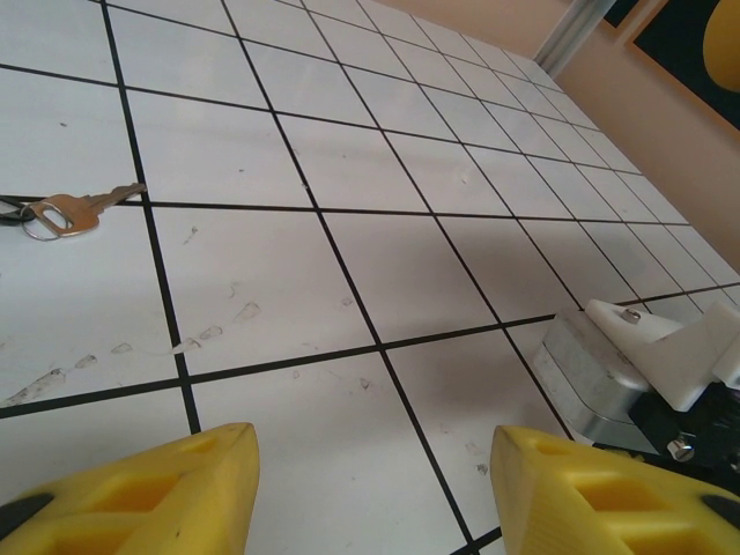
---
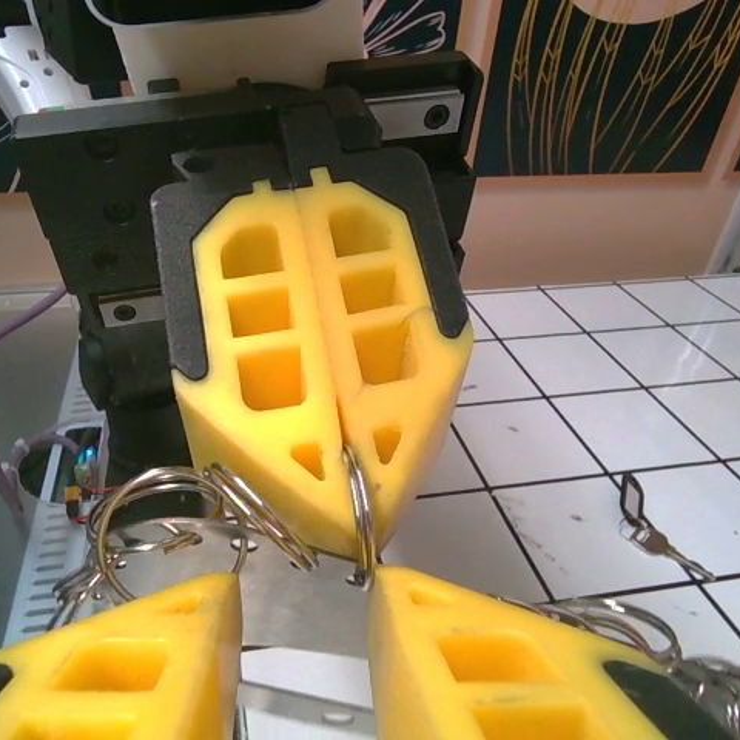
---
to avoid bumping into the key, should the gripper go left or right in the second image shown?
Left
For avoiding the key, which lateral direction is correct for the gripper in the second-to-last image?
Right
